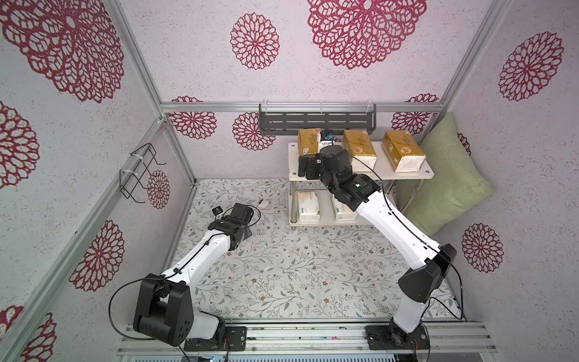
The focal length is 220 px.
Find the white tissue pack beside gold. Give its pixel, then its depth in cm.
(308, 205), 97.4 cm
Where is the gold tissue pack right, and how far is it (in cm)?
(404, 154), 72.1 cm
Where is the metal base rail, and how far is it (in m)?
(333, 340), 0.765 m
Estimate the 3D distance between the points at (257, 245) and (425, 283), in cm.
67.6
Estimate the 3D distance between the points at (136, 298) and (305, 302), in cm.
57.0
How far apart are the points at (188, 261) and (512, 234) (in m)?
0.92
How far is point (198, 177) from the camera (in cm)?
127.7
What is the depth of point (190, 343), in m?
0.75
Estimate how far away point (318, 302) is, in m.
0.83
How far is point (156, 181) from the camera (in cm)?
96.1
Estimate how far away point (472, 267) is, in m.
0.83
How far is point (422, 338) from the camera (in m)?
0.75
